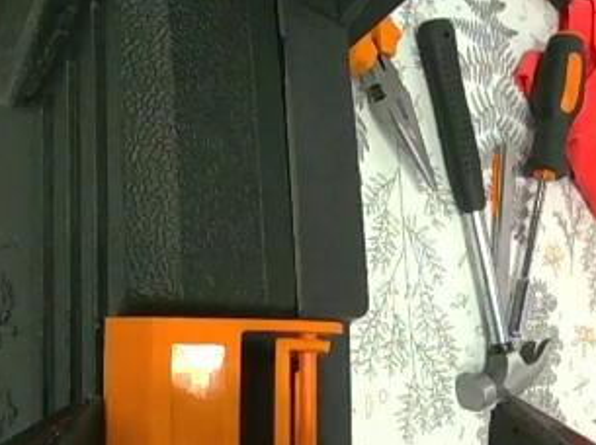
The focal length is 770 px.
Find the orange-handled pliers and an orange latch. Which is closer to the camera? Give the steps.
Orange-handled pliers: pixel (391, 116), depth ≈ 38.6 cm
Orange latch: pixel (212, 399), depth ≈ 14.6 cm
Comparison: 14.6 < 38.6
Closer: orange latch
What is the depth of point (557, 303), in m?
0.49
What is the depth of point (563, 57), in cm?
46.7
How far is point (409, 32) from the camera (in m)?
0.42
